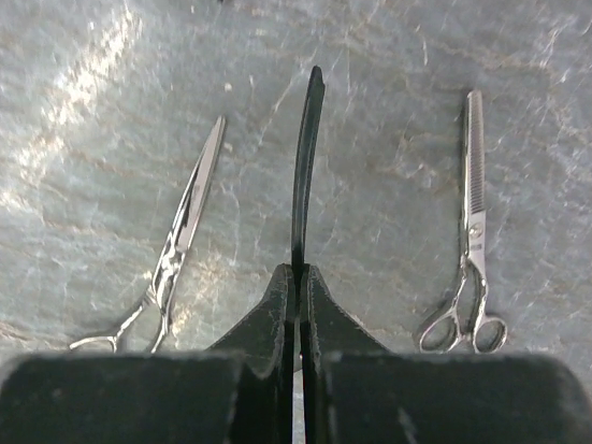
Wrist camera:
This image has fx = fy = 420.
lens-to-pixel [100, 20] distance: 17.2 cm.
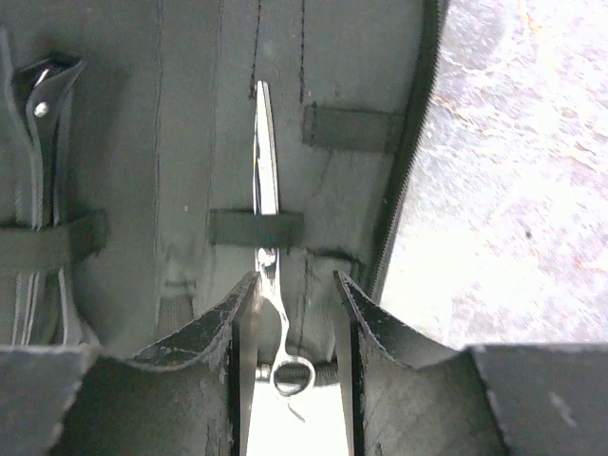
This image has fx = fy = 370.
lens-to-pixel [542, 405] distance: 3.1 cm.
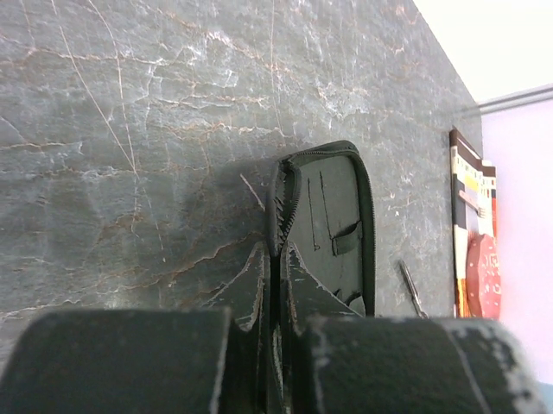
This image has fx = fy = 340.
lens-to-pixel [249, 180] distance: 24.1 cm.
